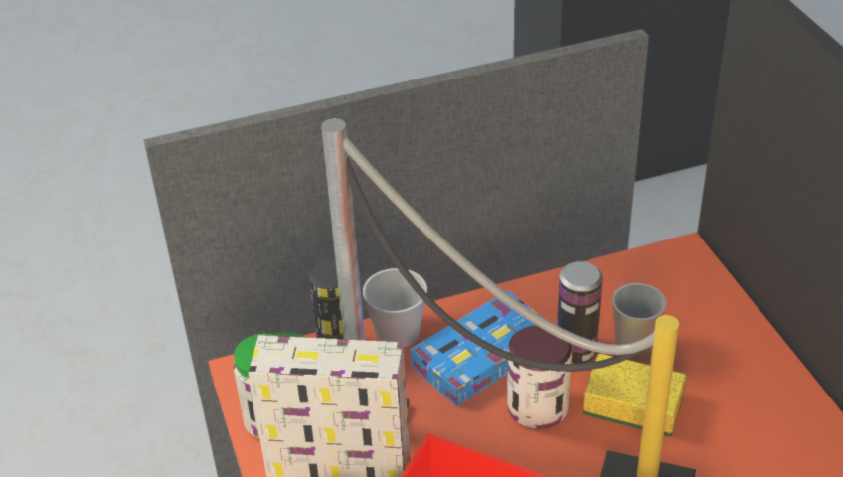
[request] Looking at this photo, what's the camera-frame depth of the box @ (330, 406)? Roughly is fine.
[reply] ~1.3 meters.
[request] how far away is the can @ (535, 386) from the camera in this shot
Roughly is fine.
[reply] ~1.5 meters.
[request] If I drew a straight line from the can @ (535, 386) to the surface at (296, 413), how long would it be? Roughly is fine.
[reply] ~0.3 meters.
